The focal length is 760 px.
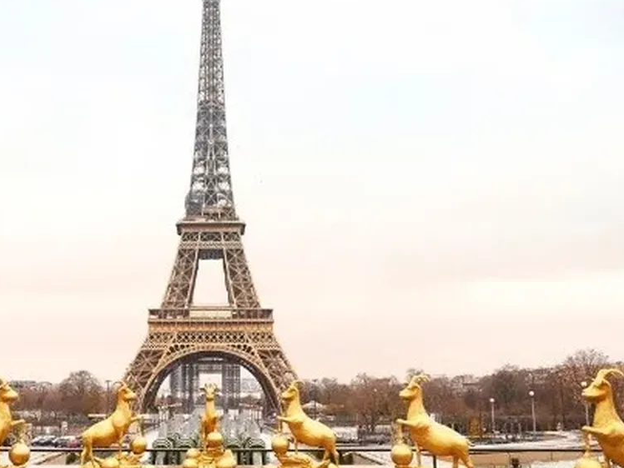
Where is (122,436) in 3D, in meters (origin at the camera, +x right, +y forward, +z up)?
(-3.41, 13.35, -3.65)

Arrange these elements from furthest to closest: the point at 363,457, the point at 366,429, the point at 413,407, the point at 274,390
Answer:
1. the point at 366,429
2. the point at 274,390
3. the point at 363,457
4. the point at 413,407

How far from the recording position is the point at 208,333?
6010 cm

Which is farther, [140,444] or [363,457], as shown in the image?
[363,457]

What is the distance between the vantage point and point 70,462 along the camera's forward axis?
1087 inches

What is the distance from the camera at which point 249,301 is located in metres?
63.4

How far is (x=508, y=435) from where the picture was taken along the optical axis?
57.7 metres

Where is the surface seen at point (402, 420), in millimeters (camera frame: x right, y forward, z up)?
(1225, 10858, -2605)

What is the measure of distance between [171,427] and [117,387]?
55062 millimetres

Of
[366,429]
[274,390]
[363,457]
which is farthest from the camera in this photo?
[366,429]

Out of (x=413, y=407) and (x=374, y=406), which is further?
(x=374, y=406)

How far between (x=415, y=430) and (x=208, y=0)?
238 feet

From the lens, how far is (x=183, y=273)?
211 ft

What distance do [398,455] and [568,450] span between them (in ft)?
32.6

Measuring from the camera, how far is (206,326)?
6015cm

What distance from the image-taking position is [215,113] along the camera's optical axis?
74.5 metres

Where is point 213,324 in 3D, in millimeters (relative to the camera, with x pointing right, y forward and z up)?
(-7879, 60233, -7176)

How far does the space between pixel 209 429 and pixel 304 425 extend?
263 centimetres

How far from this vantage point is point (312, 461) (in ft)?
44.5

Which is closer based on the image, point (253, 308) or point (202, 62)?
point (253, 308)

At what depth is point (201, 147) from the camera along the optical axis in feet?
240

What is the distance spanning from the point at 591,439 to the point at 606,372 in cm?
100

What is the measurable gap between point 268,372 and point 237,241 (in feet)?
45.4
